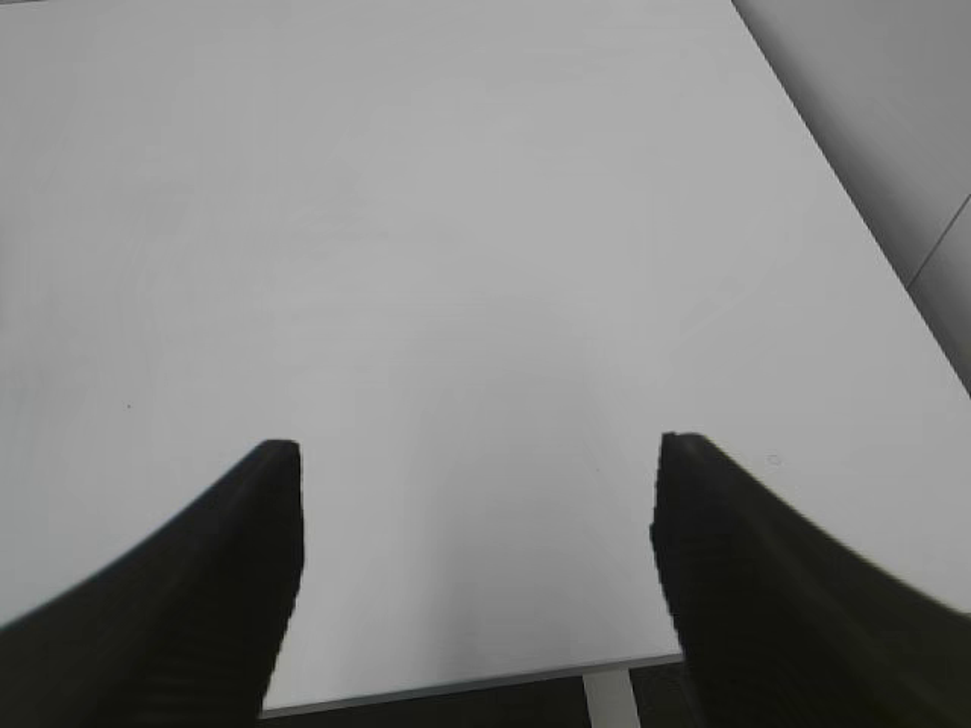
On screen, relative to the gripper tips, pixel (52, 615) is lower.
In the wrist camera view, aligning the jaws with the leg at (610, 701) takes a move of 60mm right and 216mm down.
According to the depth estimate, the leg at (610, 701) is 337mm from the camera.
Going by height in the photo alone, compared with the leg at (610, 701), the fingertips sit higher.
